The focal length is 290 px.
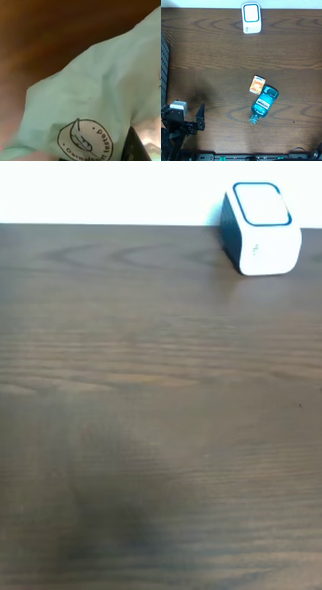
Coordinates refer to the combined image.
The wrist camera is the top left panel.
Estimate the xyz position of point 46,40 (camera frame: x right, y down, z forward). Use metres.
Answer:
(-0.013, -0.016, 0.114)

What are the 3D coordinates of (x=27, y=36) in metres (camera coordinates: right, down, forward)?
(-0.020, -0.017, 0.112)

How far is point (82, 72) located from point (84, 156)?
1.02 inches

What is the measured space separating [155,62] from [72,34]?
3.5 cm

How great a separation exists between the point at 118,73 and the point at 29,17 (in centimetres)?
4.3

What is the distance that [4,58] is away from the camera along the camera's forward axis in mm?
114

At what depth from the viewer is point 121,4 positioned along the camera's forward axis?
11.2 cm

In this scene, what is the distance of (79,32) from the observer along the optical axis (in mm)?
114

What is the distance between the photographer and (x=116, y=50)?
95 mm

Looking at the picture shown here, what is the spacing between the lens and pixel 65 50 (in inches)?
4.54

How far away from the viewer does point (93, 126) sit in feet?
0.268

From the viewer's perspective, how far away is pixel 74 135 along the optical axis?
0.081 meters

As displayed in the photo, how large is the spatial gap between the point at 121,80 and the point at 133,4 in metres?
0.037

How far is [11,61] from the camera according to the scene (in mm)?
114

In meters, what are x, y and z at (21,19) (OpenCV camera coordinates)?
(-0.023, -0.024, 0.110)

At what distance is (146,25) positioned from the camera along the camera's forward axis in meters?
0.098
